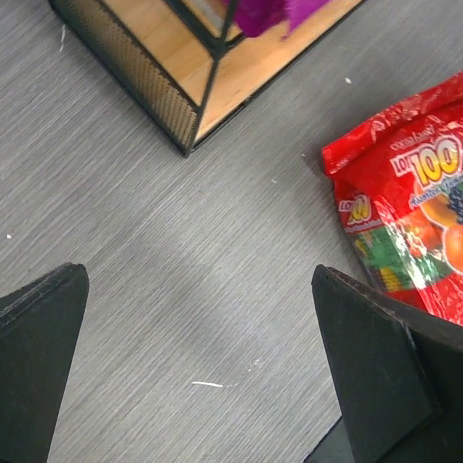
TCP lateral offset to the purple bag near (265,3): 2.3 cm right.
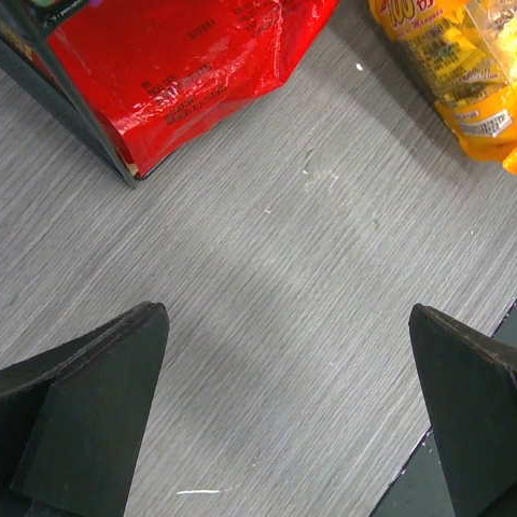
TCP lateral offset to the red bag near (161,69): 5.3 cm left.
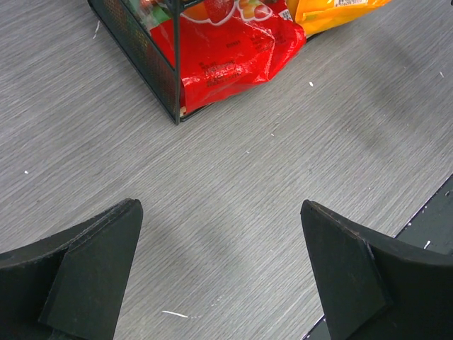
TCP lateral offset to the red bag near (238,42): 1.4 cm right.
